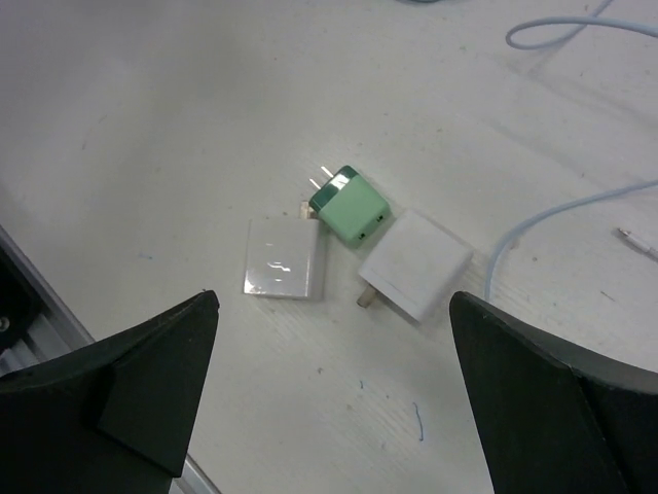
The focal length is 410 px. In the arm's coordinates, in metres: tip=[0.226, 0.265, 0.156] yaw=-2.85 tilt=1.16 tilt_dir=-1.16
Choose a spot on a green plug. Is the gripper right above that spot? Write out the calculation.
Green plug: at (353, 204)
Going straight down, the gripper lands at: (389, 331)
Offset right in the picture ≈ -0.018 m
Offset up in the picture ≈ 0.084 m
Picture right, in the arm's axes = (cos(yaw), sin(yaw)) = (cos(-2.85), sin(-2.85)) = (-0.958, -0.287)
Picture up, in the arm's axes = (-sin(yaw), cos(yaw)) = (0.287, -0.958)
Move = offset right × picture right + offset up × picture up = -0.018 × (-0.958, -0.287) + 0.084 × (0.287, -0.958) = (0.041, -0.075) m
Goal = tip + move = (0.226, 0.265) + (0.041, -0.075) = (0.267, 0.190) m
Length of the move = √(0.041² + (-0.075)²) = 0.085 m
Lined up (within 0.02 m)? 0.085 ≥ 0.02, so no
